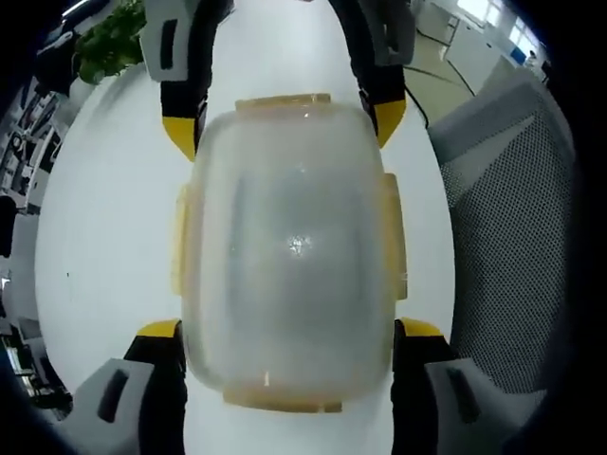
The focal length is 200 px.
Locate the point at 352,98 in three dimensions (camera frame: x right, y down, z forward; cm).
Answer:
(6.2, -15.3, 19.2)

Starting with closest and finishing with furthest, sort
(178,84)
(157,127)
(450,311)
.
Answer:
1. (178,84)
2. (450,311)
3. (157,127)

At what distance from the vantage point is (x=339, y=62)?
21.1 centimetres

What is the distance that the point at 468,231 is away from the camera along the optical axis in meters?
0.161

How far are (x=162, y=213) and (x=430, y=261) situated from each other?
10.49 inches

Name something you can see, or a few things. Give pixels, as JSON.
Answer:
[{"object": "glossy white table", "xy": [104, 237]}, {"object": "cloudy rounded-rectangular plastic container", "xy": [289, 251]}]

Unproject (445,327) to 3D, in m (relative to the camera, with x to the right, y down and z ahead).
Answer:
(0.137, 0.092, 0.134)

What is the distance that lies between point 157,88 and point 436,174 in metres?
0.473

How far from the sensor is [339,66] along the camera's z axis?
0.208 meters

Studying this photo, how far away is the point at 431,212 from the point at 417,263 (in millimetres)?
50

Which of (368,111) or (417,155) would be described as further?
(417,155)

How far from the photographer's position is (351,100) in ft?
0.628

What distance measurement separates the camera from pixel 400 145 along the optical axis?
0.175m

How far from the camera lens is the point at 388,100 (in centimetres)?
8.8

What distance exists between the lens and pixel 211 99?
20.9cm

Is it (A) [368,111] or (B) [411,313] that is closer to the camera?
(A) [368,111]

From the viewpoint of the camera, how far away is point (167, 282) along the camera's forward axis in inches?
6.36

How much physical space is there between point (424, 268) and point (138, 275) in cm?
28.8
